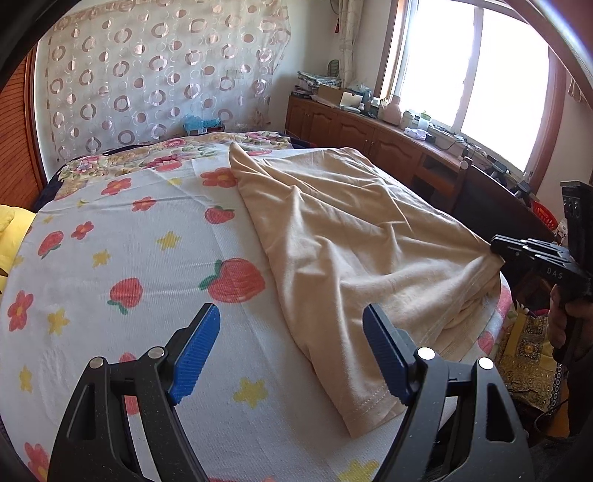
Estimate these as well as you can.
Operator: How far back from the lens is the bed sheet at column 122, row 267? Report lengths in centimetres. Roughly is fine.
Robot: 17
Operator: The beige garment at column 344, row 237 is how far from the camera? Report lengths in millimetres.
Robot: 216
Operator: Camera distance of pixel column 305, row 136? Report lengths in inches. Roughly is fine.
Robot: 72
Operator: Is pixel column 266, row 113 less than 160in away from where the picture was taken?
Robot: yes
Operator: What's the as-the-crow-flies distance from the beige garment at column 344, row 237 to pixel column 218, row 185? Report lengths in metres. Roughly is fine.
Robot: 0.18
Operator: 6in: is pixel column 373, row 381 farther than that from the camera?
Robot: no
